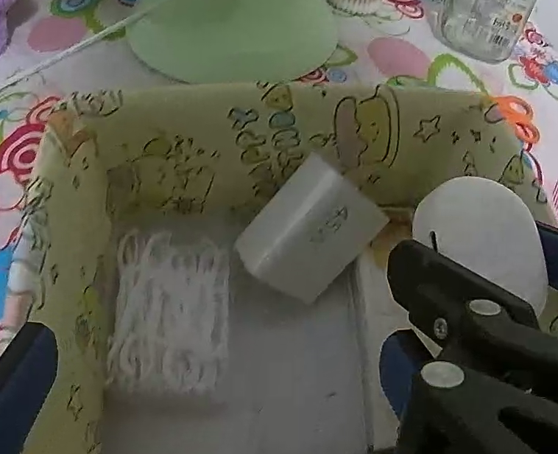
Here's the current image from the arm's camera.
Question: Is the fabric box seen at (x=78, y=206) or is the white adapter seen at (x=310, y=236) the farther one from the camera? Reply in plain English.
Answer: That's the white adapter.

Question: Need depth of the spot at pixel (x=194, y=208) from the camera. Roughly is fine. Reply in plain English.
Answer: 9 inches.

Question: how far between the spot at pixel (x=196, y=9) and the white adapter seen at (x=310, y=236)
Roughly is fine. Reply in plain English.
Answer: Somewhere around 9 inches.

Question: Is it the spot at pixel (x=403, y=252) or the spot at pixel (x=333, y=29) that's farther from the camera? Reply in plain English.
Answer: Looks like the spot at pixel (x=333, y=29).

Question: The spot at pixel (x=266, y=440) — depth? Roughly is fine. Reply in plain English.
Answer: The spot at pixel (x=266, y=440) sits about 7 inches away.

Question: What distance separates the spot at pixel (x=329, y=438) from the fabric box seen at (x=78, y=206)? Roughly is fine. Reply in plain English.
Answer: About 6 inches, straight-line.

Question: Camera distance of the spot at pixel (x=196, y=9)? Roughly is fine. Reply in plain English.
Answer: 13 inches from the camera.

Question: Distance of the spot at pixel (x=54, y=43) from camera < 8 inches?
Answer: Nope.

